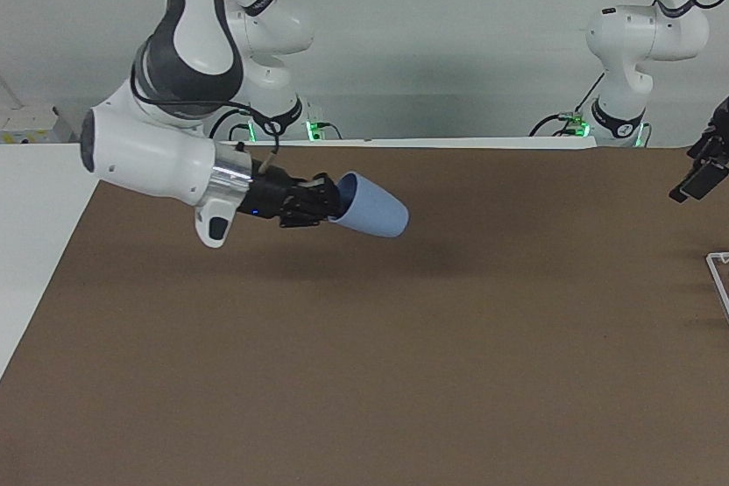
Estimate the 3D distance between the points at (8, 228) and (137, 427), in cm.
54.8
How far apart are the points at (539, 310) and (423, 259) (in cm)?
24.4
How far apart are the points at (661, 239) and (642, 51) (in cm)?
39.9
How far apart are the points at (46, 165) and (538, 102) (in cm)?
147.4
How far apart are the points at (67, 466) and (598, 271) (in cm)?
95.5
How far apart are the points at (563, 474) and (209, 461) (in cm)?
54.8
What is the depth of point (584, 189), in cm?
117.8
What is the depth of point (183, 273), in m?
1.03
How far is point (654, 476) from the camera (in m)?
0.83
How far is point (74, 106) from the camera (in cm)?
184.9
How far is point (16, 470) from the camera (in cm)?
81.6
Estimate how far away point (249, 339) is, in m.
0.96
